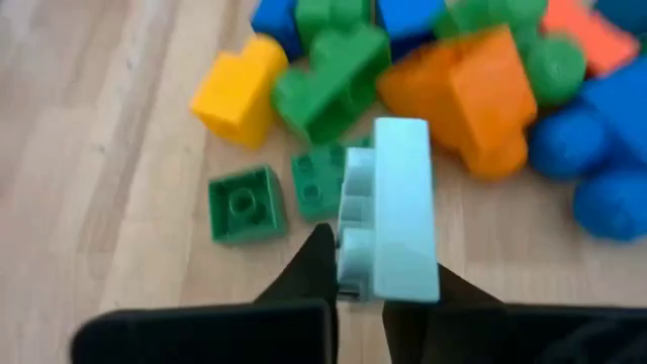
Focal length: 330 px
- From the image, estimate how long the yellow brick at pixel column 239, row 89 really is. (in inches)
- Roughly 2.4 in
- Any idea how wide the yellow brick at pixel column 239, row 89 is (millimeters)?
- Roughly 37 mm
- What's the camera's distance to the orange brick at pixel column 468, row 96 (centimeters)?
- Roughly 12.7 cm
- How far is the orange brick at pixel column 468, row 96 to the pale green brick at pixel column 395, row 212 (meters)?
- Roughly 0.086 m
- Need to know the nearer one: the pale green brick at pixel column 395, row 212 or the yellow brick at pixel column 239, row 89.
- The pale green brick
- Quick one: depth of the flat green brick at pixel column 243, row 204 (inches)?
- Roughly 6.4 in
